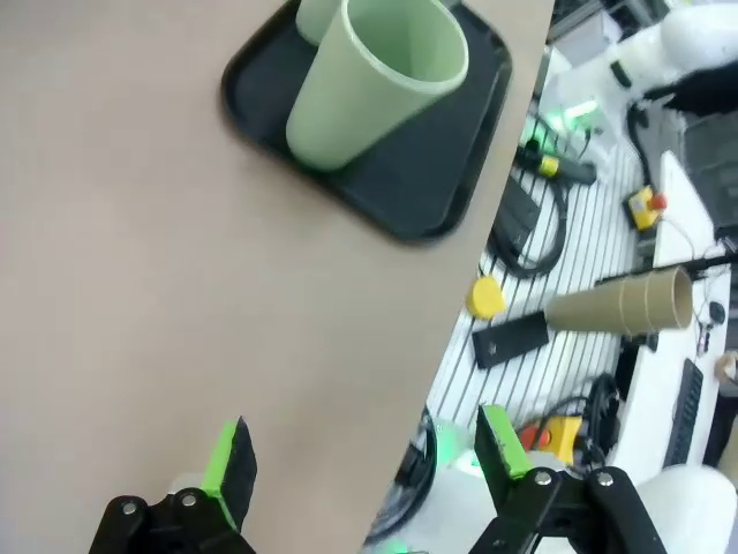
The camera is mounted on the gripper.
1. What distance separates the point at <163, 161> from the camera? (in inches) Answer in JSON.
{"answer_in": 11.7}
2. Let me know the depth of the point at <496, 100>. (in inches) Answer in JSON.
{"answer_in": 18.0}
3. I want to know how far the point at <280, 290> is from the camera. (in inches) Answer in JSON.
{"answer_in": 13.0}
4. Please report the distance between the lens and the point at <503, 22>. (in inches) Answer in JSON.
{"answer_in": 20.0}
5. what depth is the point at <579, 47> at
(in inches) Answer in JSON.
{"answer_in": 64.4}
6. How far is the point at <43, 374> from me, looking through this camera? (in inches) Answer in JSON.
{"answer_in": 9.3}
